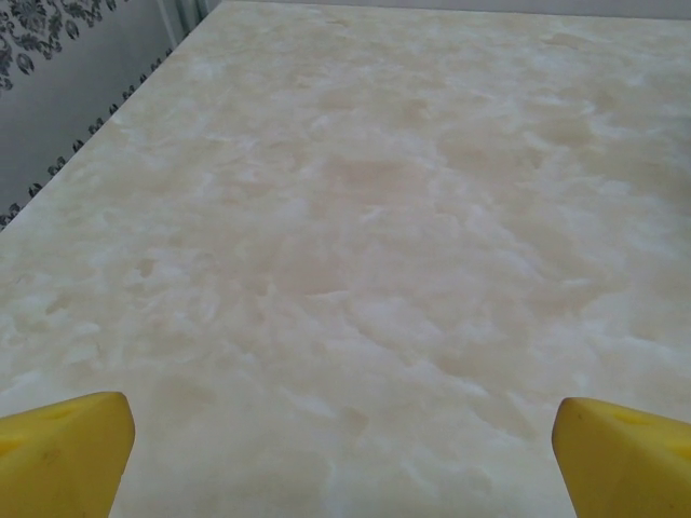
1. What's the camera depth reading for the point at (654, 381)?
roughly 18.8 centimeters
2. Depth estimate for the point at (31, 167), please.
roughly 33.4 centimeters
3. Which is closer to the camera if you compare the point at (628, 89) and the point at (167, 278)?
the point at (167, 278)
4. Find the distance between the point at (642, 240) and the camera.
roughly 23.8 centimeters
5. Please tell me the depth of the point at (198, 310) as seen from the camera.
roughly 22.4 centimeters
